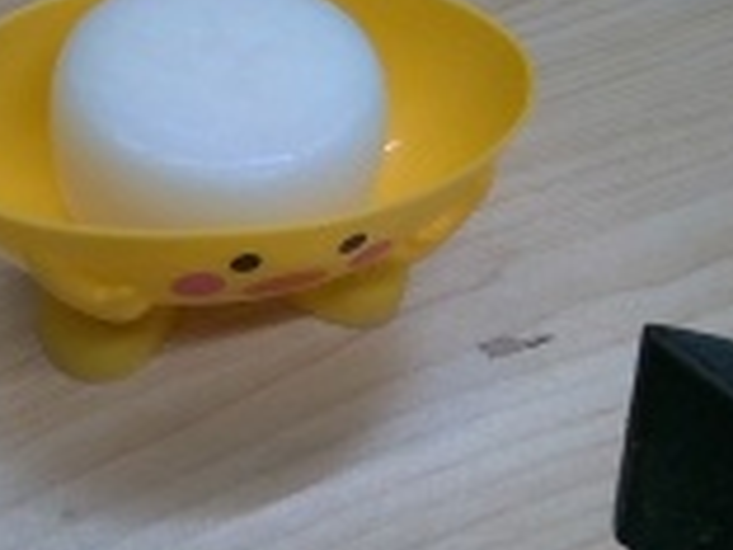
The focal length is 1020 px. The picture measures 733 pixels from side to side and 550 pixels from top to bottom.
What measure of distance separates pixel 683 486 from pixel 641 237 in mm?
192

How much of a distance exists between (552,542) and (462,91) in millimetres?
98

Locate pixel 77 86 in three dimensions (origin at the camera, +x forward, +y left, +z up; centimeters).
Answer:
(18.5, 5.4, 3.5)

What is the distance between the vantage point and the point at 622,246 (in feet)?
0.91

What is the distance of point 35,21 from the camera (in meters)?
0.20

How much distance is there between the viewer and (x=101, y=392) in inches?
8.42

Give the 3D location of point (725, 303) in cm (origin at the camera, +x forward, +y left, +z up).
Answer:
(27.2, -8.7, -0.8)

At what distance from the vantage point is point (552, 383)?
0.24m

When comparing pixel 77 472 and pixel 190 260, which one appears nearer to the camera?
pixel 190 260

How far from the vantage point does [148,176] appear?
179mm

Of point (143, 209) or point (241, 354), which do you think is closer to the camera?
point (143, 209)

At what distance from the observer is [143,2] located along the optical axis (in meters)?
0.20

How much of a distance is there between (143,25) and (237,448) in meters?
0.09

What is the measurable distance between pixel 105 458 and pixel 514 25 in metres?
0.19

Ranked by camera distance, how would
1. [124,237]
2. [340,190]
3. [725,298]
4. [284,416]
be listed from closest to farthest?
[124,237] < [340,190] < [284,416] < [725,298]

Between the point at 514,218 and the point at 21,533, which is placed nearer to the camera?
the point at 21,533

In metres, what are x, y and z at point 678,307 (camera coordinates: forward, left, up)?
(0.268, -0.075, -0.009)

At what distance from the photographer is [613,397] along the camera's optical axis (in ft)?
0.81

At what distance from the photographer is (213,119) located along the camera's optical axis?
18.3cm

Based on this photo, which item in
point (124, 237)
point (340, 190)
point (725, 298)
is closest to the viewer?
point (124, 237)

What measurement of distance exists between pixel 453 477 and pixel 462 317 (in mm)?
43

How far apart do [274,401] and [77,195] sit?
2.59 inches

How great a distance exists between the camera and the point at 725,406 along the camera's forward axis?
9.0 cm
